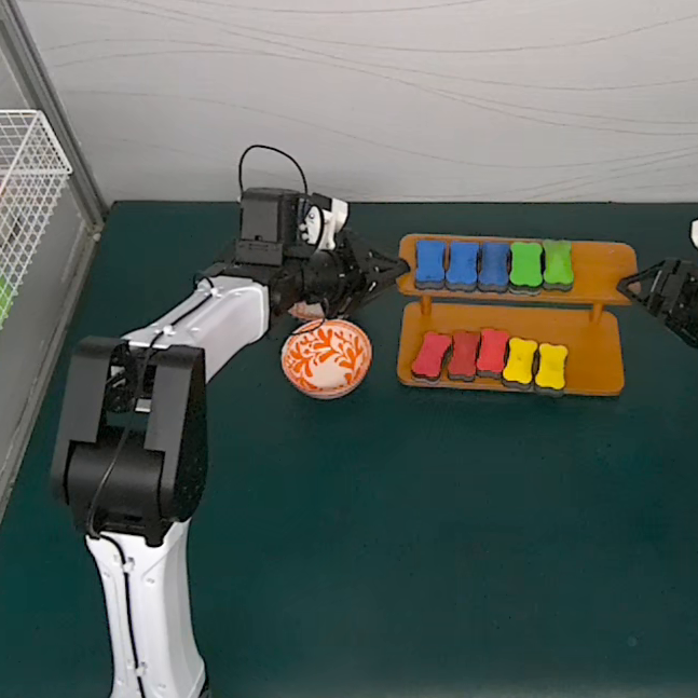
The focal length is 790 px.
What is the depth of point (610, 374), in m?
1.034
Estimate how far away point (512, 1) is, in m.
1.000
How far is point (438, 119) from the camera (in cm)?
114.3
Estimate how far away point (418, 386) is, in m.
1.035
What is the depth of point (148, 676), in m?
0.621
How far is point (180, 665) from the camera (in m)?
0.642
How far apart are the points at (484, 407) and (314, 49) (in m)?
0.525
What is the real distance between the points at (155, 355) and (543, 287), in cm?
48.7
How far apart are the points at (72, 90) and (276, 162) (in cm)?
41.1
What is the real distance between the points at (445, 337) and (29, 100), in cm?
65.0
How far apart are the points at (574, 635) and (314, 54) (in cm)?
78.4
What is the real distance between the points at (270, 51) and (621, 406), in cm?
66.2
